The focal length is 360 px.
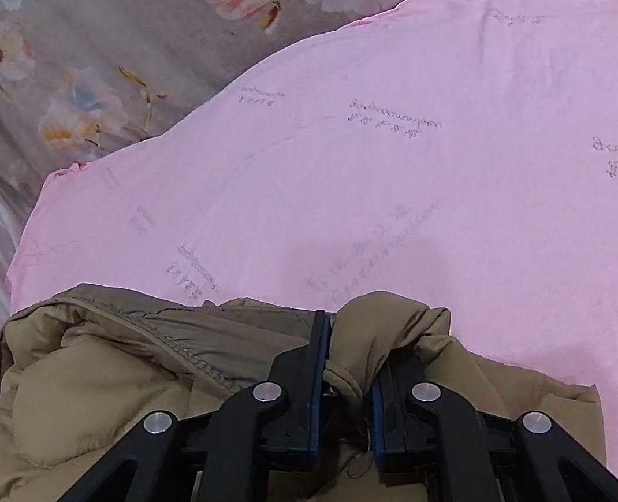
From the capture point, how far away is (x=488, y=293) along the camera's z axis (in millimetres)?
146

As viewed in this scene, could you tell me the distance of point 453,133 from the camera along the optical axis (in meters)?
0.232

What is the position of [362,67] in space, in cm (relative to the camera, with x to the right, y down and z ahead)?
(5.7, -20.7, 36.7)

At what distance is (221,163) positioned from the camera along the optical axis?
41.1 centimetres

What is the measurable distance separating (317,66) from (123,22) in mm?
366

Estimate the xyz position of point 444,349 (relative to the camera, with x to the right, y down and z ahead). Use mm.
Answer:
(41, 31, 103)

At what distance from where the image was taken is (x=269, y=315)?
6.05 inches

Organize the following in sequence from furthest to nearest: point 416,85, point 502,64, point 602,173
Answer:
point 416,85, point 502,64, point 602,173

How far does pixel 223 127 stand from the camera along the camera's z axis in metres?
0.467

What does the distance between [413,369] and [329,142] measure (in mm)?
254

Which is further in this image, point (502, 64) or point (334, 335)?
point (502, 64)

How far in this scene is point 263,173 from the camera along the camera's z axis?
338 mm

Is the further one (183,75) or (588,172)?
(183,75)

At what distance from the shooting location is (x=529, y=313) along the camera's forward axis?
12.8 cm

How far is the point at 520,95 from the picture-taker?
0.218 metres

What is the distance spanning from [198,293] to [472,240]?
19.6cm

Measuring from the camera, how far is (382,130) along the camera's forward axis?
279mm

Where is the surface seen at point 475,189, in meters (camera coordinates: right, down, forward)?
(0.095, -0.035, 0.190)

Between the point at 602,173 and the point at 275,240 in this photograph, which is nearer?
the point at 602,173

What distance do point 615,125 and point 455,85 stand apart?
0.480ft

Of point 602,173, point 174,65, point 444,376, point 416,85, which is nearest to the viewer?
point 444,376

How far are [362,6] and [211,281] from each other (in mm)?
492

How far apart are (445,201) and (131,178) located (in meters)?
0.541
